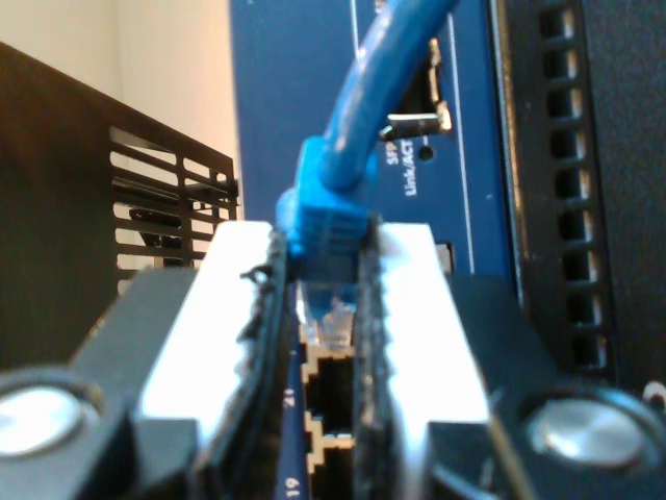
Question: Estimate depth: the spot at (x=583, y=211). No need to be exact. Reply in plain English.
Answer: Looks like 0.09 m.

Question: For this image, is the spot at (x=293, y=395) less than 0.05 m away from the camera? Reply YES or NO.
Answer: NO

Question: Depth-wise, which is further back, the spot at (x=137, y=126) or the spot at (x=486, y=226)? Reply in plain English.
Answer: The spot at (x=137, y=126) is the farther one.

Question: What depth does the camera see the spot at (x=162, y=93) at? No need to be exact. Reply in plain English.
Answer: Close to 2.30 m.

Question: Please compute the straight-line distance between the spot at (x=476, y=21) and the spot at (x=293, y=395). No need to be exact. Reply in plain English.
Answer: Roughly 0.07 m.

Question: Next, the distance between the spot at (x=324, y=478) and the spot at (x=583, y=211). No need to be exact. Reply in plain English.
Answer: Around 0.06 m.

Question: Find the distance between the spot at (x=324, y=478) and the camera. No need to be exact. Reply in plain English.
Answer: 0.10 m.

